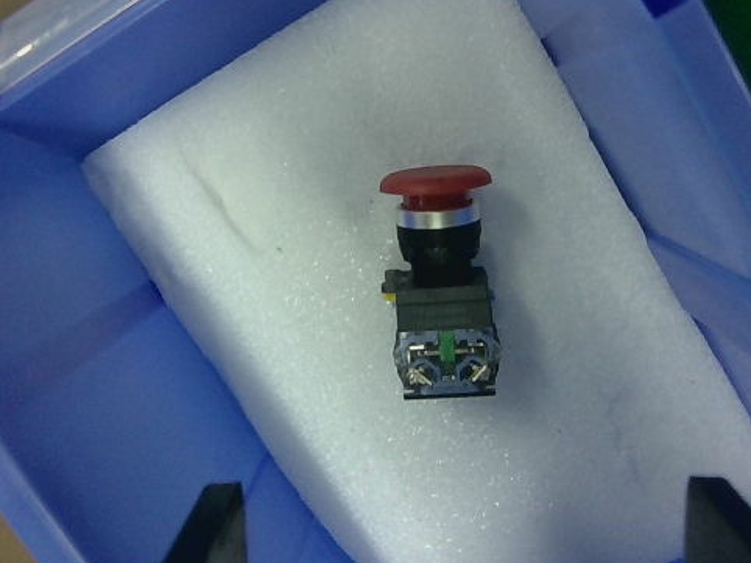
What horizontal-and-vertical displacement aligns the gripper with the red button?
0.3 cm to the left, 6.6 cm up.
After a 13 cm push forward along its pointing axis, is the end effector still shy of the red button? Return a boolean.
False
